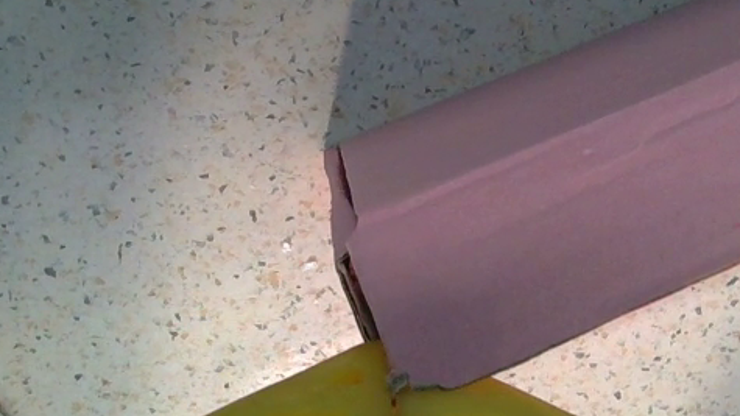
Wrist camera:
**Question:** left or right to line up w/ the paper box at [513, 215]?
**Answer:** Right.

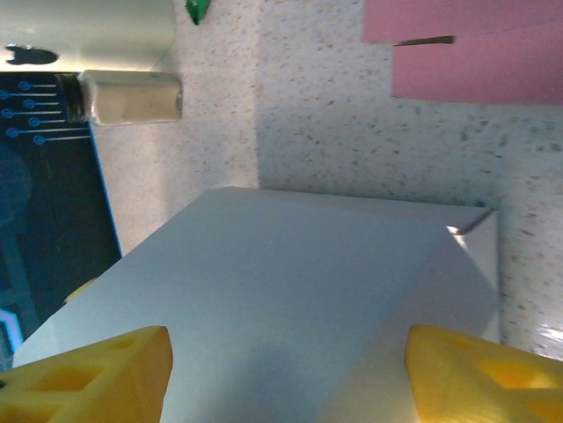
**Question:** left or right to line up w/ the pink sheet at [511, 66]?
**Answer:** Right.

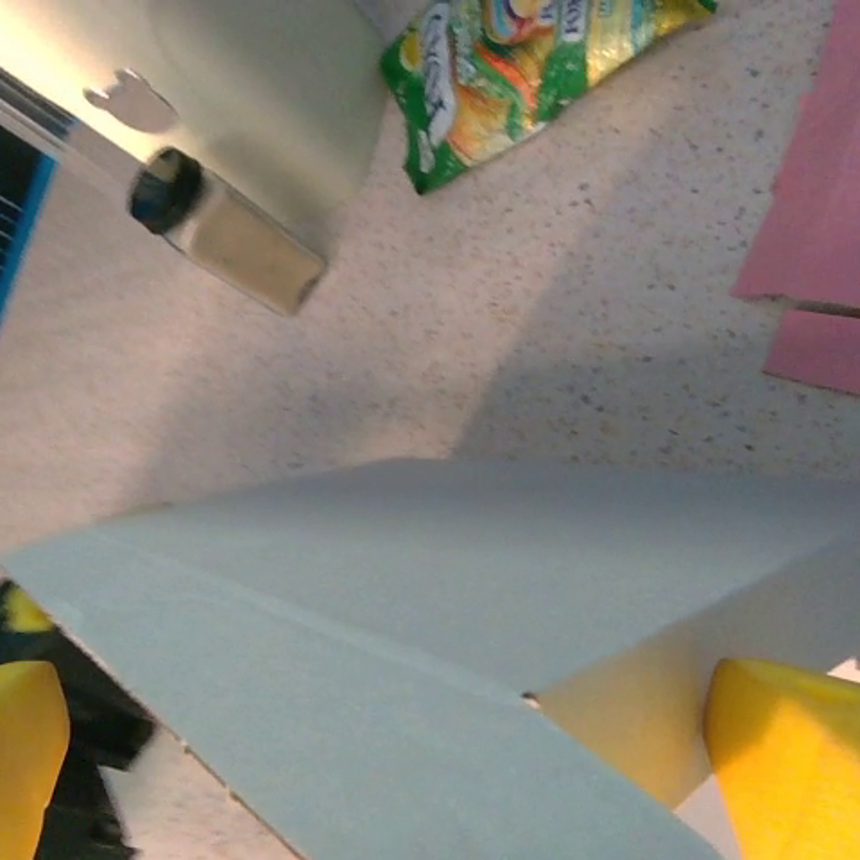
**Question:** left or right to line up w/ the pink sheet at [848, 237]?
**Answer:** Right.

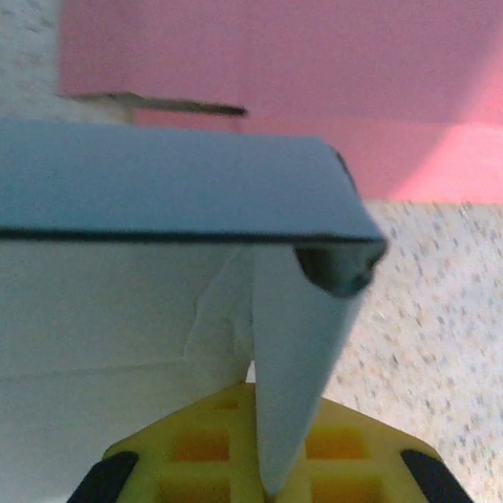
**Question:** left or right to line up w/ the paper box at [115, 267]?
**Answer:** Left.

